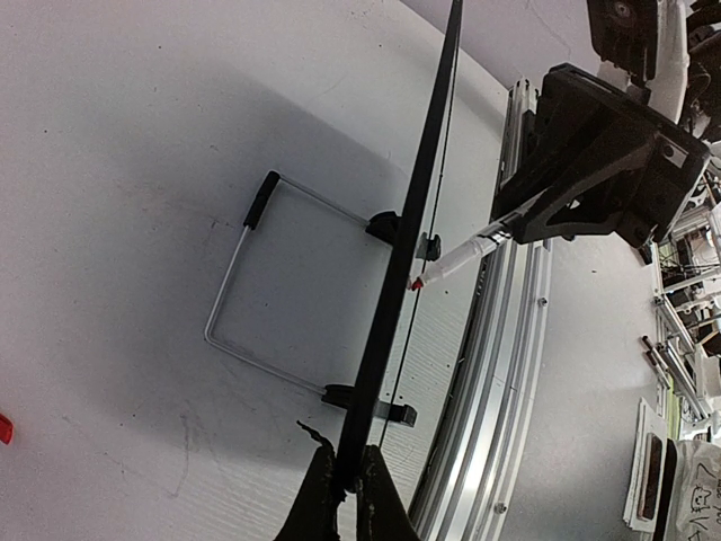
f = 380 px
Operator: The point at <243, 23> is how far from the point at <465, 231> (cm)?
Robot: 35.6 cm
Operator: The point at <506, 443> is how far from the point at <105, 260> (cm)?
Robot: 38.4 cm
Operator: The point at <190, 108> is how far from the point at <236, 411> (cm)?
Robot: 25.8 cm
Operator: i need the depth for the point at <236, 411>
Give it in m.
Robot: 0.243 m
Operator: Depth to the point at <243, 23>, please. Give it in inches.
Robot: 14.9 in
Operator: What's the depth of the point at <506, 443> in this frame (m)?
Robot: 0.328 m
